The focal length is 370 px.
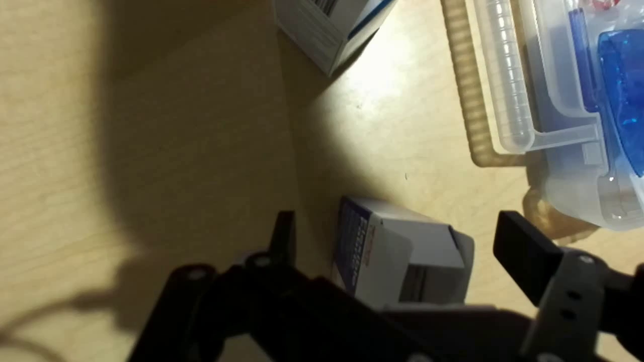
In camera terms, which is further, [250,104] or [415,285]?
[250,104]

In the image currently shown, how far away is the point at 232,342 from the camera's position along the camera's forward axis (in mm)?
258

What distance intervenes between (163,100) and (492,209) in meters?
0.244

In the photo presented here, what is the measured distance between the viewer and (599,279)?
4.11 inches

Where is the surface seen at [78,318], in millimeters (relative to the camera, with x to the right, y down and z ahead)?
(-164, 91, 247)

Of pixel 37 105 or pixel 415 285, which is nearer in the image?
pixel 415 285

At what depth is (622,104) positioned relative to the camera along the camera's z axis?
215 mm

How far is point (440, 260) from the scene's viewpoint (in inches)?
5.56

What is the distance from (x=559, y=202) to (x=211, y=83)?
25.2 cm

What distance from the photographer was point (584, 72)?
0.221 meters

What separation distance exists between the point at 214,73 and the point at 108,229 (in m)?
0.125

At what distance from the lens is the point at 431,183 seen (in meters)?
0.266

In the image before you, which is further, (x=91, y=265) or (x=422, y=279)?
(x=91, y=265)

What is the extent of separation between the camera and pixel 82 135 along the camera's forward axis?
0.795ft

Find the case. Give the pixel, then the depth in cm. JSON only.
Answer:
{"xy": [571, 199], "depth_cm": 24.4}

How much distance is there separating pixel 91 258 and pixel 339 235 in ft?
0.545

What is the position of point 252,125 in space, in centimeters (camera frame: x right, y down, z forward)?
(-4.9, -3.9, 25.2)

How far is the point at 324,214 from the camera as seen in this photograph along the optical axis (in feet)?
0.852
